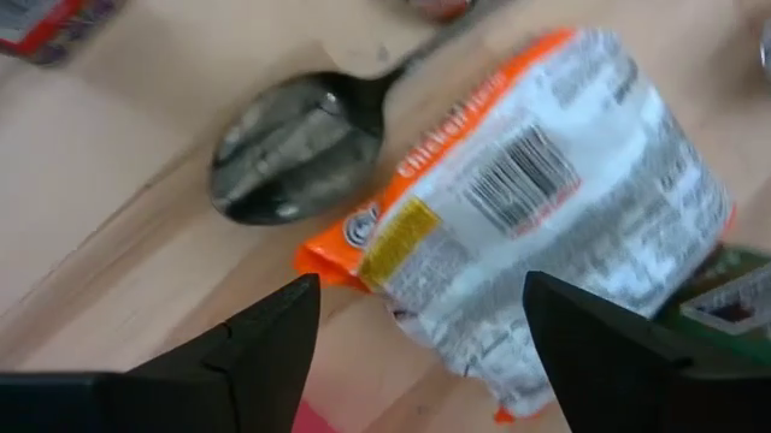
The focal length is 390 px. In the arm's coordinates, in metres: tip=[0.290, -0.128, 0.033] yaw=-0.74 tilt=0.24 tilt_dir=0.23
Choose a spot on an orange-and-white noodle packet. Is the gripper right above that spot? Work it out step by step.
Orange-and-white noodle packet: pixel (542, 205)
Going straight down, the gripper lands at: (415, 274)
Offset right in the image ≈ 0.040 m
Offset up in the image ≈ 0.022 m
Image right, in the arm's axes = (cos(yaw), sin(yaw)) = (cos(-0.74), sin(-0.74)) = (0.738, -0.674)
Image up, in the arm's axes = (-sin(yaw), cos(yaw)) = (0.674, 0.738)
Move = offset right × image right + offset up × image up = 0.040 × (0.738, -0.674) + 0.022 × (0.674, 0.738) = (0.044, -0.011) m
New position = tip + move = (0.290, -0.128) + (0.044, -0.011) = (0.334, -0.139) m
Distance to move = √(0.044² + (-0.011)²) = 0.045 m
Lined up (within 0.02 m)? 0.045 ≥ 0.02, so no
